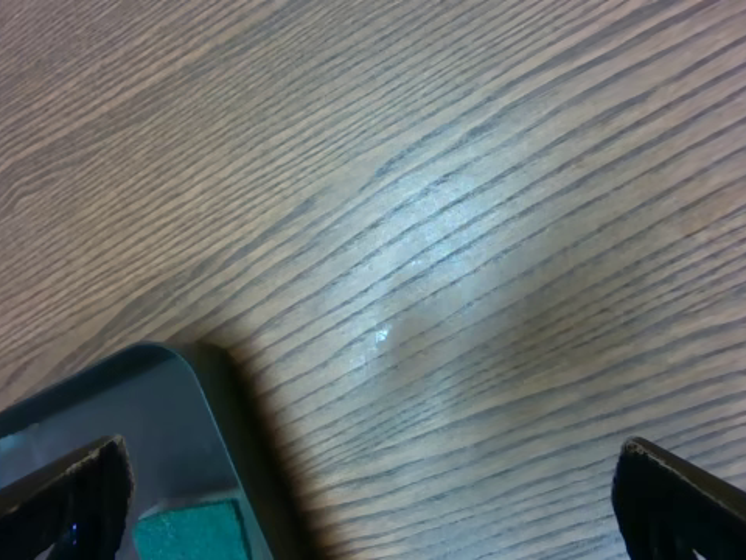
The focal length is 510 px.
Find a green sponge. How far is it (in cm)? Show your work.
Position in the image: (196, 531)
Endpoints: (134, 529), (243, 529)
Size in pixels = 243 − 134 = 109 px
Real size ≈ 5.5 cm
Depth = focal length × real size ÷ size in pixels = 510 × 5.5 ÷ 109 = 25.7 cm
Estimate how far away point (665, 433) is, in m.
0.204
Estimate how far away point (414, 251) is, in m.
0.225
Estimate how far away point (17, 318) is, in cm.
27.8
